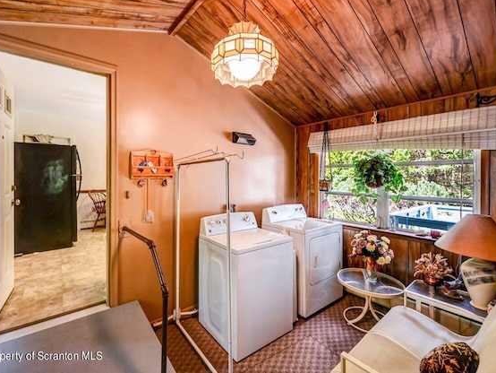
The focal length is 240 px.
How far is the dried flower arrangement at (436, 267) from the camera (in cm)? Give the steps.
Edges: (414, 266), (453, 270)
Physical size ≈ 32.2 cm
Apparent size = √((453 − 414)² + (270 − 266)²) = 39 px
Depth = focal length × physical size ÷ apparent size = 240 × 32.2 ÷ 39 = 198.2 cm
